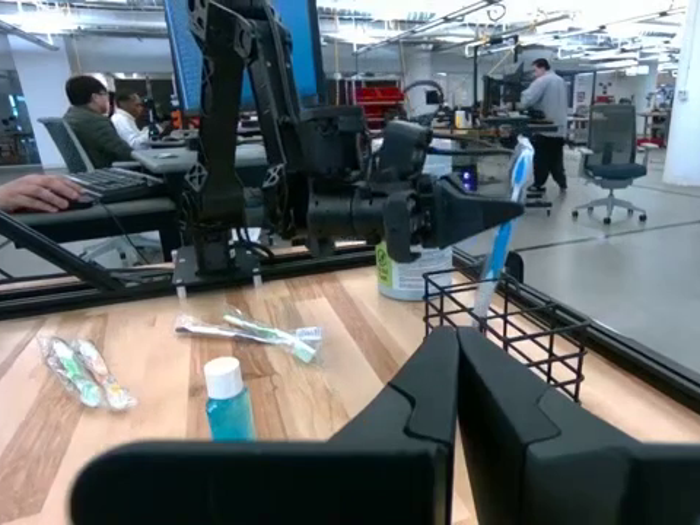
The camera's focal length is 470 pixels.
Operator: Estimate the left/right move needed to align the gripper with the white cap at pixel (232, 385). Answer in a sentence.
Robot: That's 12.1 cm to the left.
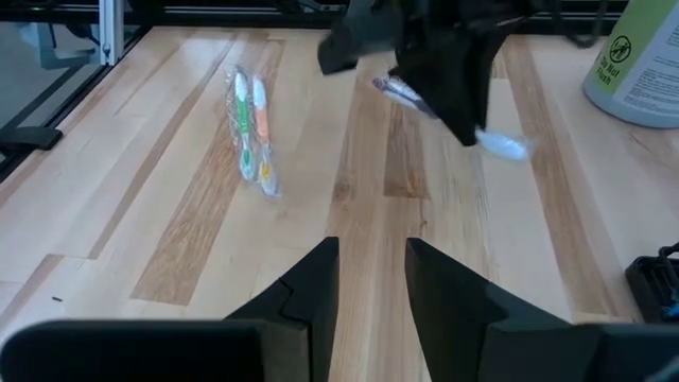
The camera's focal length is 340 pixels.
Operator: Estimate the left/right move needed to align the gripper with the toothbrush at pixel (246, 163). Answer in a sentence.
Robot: That's 9.7 cm to the left.
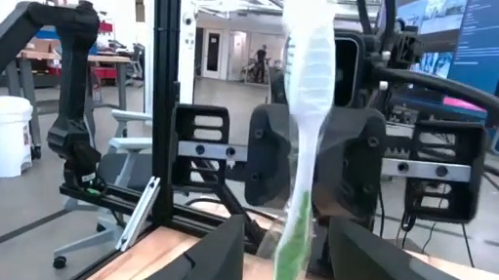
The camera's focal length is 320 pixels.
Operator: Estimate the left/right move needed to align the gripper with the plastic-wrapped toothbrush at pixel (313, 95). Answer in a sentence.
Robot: That's 0.7 cm to the right.
